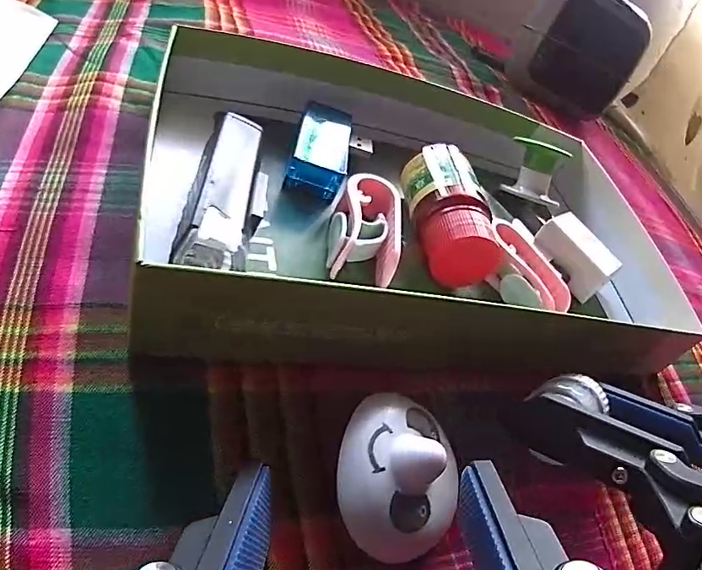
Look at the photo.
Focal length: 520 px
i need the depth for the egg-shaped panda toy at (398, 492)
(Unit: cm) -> 11.4
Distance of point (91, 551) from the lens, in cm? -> 9.7
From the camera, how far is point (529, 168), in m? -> 0.258
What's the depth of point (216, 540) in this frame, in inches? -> 3.3
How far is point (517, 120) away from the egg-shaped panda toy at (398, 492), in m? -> 0.234
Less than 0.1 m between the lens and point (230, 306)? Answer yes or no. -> No
